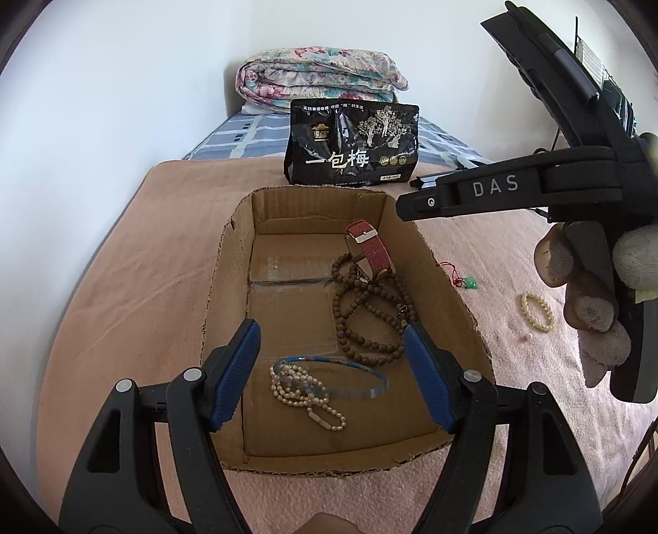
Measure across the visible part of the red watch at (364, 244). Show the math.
Physical span ≈ 5.0 cm
Endpoints: (354, 223), (379, 273)
Span in the image = √((379 − 354)² + (273 − 223)²) = 56 px
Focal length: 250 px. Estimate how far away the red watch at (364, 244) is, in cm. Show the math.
Depth = focal length × physical span / span in the image = 250 × 5.0 / 56 = 22.3 cm
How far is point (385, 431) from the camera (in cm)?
14.9
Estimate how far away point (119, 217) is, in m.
0.32
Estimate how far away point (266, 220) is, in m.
0.29
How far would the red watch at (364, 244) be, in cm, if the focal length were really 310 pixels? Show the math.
Depth = focal length × physical span / span in the image = 310 × 5.0 / 56 = 27.7 cm
